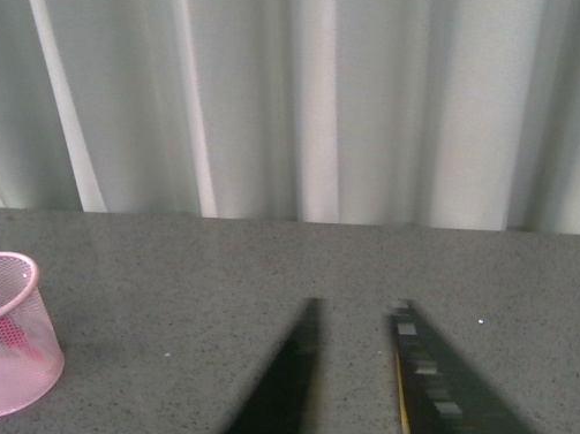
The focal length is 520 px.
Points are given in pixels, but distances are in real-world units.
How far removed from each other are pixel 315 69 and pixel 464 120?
0.174 m

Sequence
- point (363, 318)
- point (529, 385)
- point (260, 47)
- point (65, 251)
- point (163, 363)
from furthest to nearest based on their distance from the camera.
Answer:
1. point (65, 251)
2. point (260, 47)
3. point (363, 318)
4. point (163, 363)
5. point (529, 385)

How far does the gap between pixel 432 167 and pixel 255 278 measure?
26.0 centimetres

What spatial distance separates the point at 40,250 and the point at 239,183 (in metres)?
0.247

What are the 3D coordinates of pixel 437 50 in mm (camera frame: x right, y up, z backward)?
(154, 207, -528)

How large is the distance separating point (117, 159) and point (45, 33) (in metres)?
0.185

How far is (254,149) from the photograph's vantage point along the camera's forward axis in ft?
2.044

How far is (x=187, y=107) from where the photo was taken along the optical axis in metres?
0.593

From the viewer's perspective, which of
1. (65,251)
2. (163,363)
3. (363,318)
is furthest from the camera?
(65,251)

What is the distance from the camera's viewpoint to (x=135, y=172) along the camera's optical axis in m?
0.676

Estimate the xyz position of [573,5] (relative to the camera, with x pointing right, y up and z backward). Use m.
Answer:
(0.282, 0.251, -0.495)

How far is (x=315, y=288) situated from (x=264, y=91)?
26.8cm

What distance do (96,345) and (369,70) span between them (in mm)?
412

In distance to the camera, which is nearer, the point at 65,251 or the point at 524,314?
the point at 524,314

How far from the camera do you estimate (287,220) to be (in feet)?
2.278

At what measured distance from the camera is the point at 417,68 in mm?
551

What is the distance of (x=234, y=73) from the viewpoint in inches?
22.15

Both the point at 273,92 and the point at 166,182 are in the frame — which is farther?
the point at 166,182

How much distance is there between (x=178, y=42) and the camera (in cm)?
54.8

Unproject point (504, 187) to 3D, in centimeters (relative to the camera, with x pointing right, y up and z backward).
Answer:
(24.8, 4.1, -59.3)

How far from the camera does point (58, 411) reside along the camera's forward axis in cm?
40.1

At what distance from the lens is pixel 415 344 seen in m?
0.080

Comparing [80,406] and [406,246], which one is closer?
[80,406]
